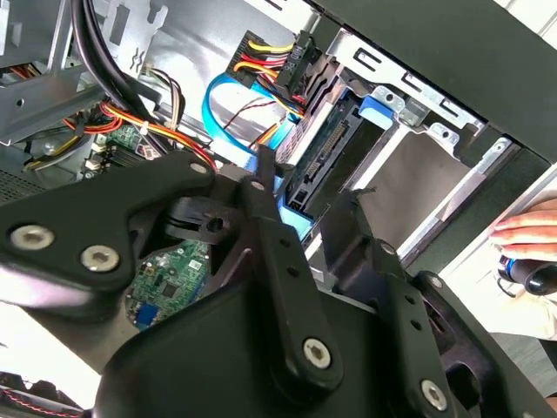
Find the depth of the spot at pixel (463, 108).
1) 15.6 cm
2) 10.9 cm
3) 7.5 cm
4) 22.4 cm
1
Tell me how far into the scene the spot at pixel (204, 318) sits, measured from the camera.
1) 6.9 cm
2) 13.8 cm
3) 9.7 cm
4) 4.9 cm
1
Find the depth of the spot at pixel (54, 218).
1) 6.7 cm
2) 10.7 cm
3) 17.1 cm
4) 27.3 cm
1
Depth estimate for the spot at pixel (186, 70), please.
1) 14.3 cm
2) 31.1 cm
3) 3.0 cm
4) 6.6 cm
2
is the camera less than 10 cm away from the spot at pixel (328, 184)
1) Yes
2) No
2
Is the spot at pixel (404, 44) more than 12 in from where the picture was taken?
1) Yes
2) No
2
